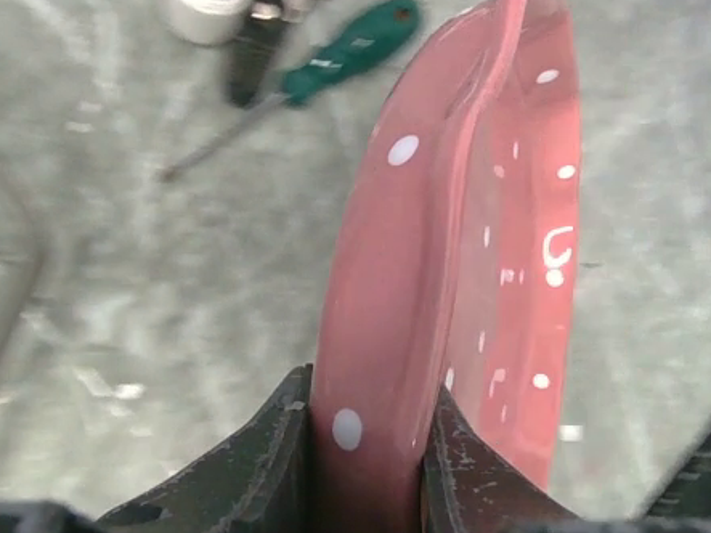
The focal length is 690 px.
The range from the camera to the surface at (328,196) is 36 cm.
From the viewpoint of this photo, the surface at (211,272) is 34 cm away.
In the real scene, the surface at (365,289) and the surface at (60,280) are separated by 24 cm, point to point.
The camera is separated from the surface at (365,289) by 11 cm.
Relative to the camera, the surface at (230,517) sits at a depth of 7 cm.
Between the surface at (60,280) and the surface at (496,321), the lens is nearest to the surface at (496,321).
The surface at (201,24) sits 32 cm from the camera.
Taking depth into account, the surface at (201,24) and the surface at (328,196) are 10 cm apart.
